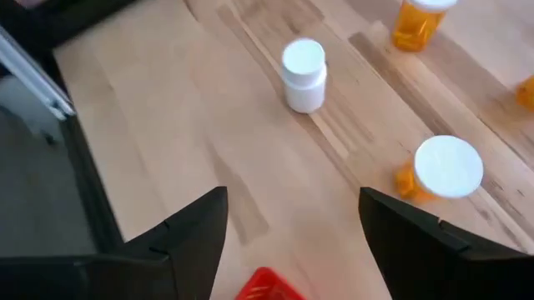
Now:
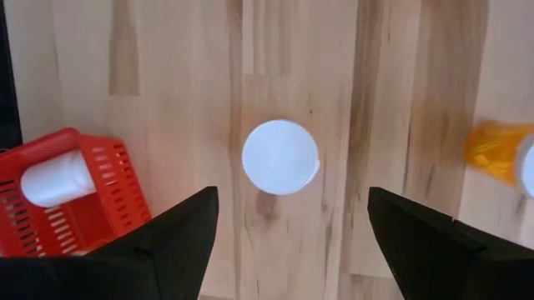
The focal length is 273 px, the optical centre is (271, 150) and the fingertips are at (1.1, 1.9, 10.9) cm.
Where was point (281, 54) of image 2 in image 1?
[359, 129]
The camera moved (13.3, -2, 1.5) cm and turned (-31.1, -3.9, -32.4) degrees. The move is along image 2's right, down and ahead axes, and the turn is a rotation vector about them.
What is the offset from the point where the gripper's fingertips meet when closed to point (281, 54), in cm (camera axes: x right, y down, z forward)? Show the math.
Match in image 1: (359, 129)
Lens distortion: small
Without the rotation = (359, 129) rotated by (31.1, 3.9, 32.4) degrees = (438, 35)
Shift in x = 438 - 281 = 157 px
Pixels from centre = 438 - 271 = 167 px
Depth = (focal length × move right - pixels from centre × move ahead) / shift = (273 × 13.3 - 167 × 1.5) / 157 = (3630.9 - 250.5) / 157 = 3380.4 / 157 = 21.5 cm
Right of the camera = (x - centre x) × depth / focal length = (281 - 271) × 21.5 / 273 = 0.8 cm
Down from the camera = (y - centre y) × depth / focal length = (54 - 150) × 21.5 / 273 = -7.6 cm
From the fingertips = (right, down, depth) - fingertips = (0.8, -7.6, 21.5) - (1.1, 1.9, 10.9) = (-0.3, -9.5, 10.6) cm
Is that point where the fingertips would close? no
